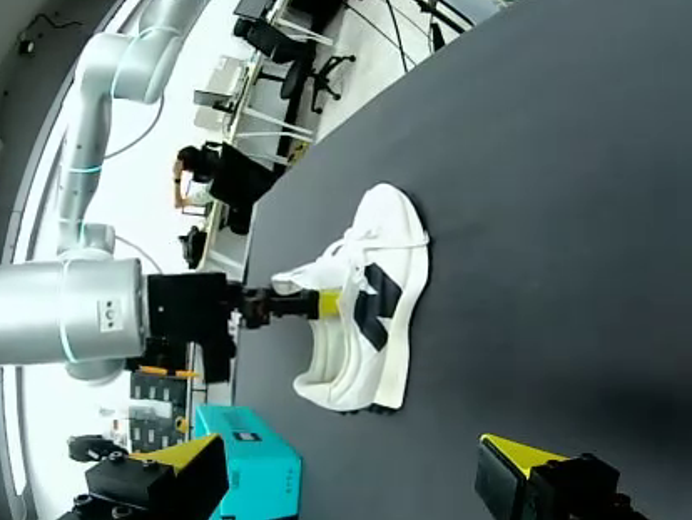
More than 400 mm between the camera and the surface at column 550, row 119? Return a boolean.
False

Depth estimate for the surface at column 151, row 248, please.
3000 mm

Determine whether the surface at column 483, row 331 is positioned at a distance of less than 630 mm from the camera. Return a boolean.
True

